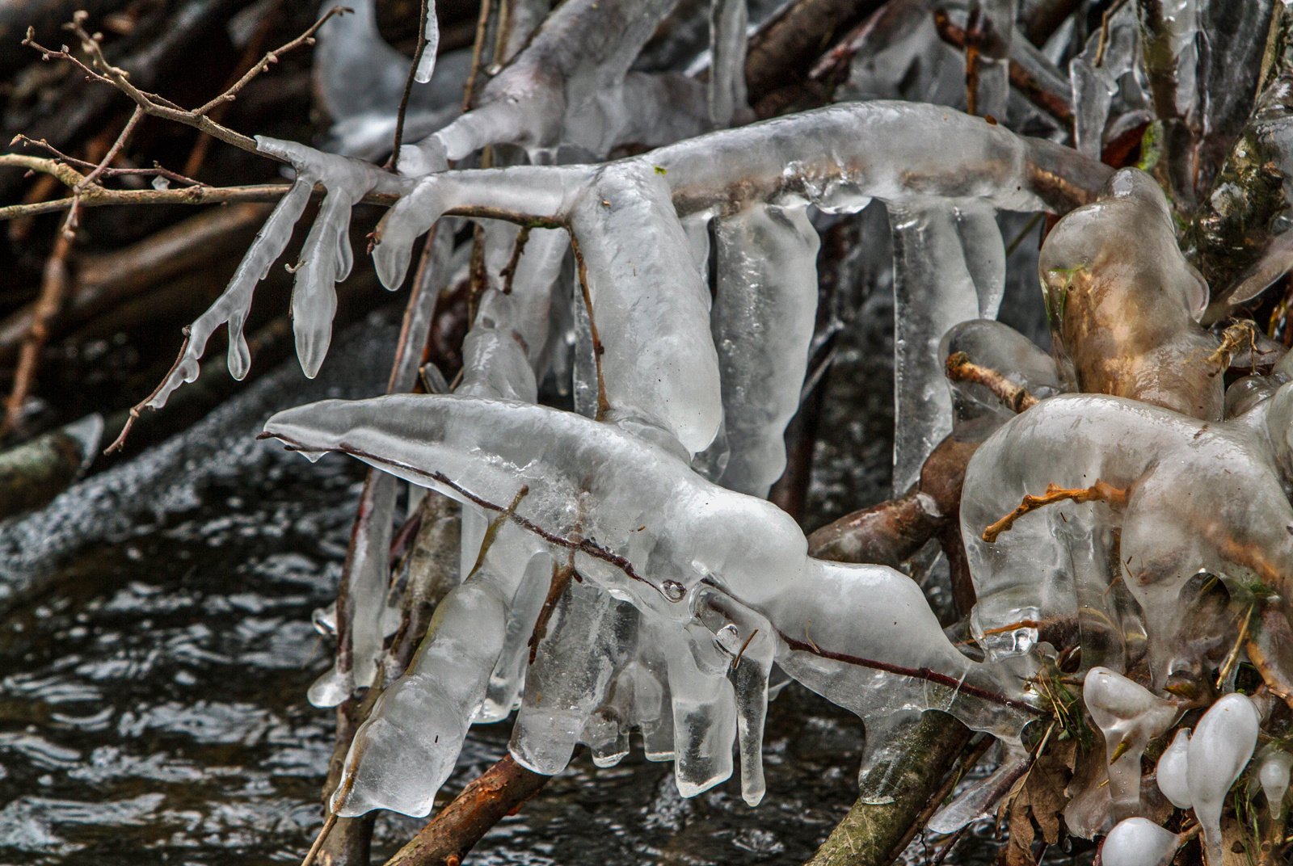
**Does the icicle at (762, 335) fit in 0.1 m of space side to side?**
Yes

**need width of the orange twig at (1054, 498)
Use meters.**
0.008 m

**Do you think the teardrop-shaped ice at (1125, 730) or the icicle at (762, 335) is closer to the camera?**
The teardrop-shaped ice

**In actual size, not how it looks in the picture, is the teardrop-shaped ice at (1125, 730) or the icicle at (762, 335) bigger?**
The icicle

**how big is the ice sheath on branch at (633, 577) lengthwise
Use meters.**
0.360 m

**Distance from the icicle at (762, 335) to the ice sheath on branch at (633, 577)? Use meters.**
0.228 m

